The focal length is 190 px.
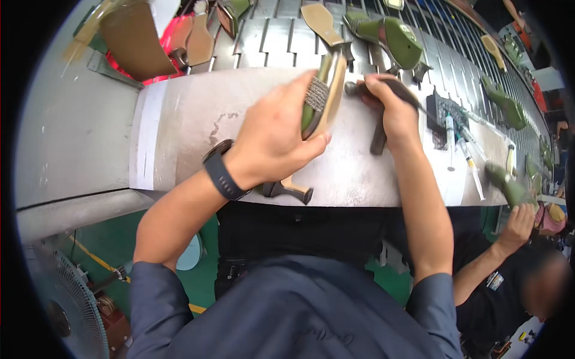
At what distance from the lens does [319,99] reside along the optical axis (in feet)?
0.617

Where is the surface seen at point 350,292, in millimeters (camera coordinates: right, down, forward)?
(89, 187, 265)

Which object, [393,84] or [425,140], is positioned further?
[425,140]

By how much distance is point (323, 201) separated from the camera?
1.046ft

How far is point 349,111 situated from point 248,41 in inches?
11.89

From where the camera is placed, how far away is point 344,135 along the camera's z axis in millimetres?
306

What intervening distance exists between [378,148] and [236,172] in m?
0.231

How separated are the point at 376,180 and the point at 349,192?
0.057 meters

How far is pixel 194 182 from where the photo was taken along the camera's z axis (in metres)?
0.194

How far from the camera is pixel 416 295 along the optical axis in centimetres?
23.0

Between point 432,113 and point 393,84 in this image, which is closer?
point 393,84

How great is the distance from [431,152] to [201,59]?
567 mm

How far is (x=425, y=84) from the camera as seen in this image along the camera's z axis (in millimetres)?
350

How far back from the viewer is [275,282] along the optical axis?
269 millimetres

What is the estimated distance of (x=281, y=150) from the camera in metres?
0.184

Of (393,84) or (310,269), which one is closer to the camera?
(393,84)

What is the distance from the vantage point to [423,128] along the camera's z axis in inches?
12.08

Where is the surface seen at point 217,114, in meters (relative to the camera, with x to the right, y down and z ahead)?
(-0.144, -0.121, 0.293)

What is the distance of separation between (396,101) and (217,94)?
30.1 centimetres

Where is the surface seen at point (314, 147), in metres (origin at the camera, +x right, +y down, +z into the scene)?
(0.020, -0.040, 0.209)

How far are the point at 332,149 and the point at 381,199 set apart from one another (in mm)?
131
